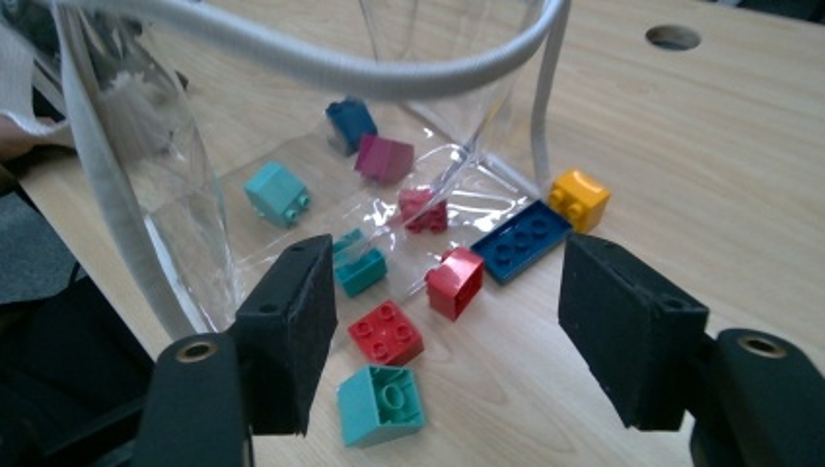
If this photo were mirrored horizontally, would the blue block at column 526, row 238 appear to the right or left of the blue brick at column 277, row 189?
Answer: left
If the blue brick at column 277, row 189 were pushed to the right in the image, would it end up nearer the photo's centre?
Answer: yes
